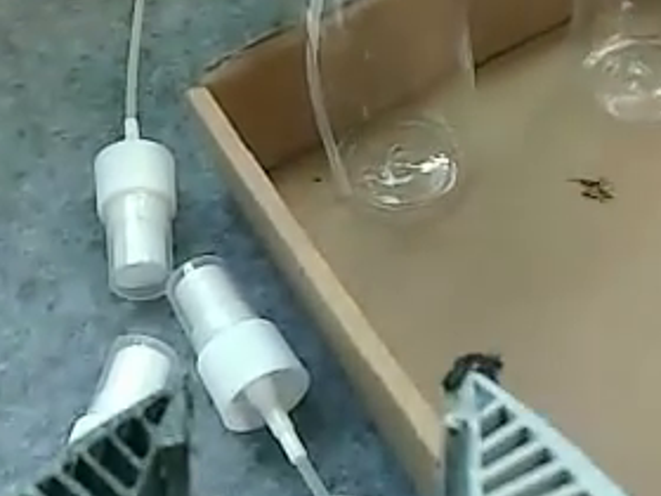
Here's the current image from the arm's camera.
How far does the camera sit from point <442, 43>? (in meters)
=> 0.256
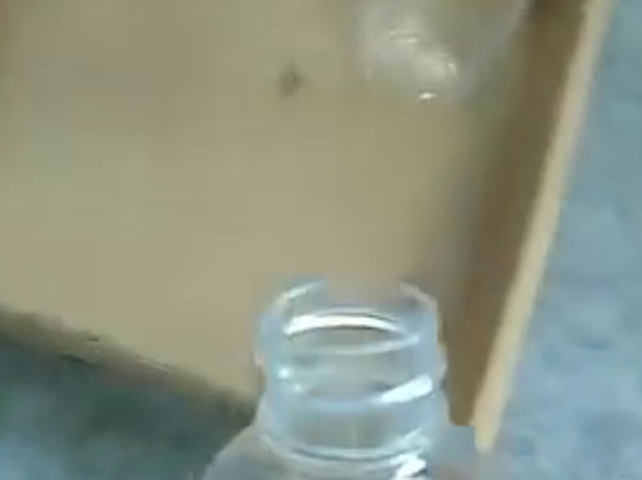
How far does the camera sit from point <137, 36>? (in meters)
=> 0.296
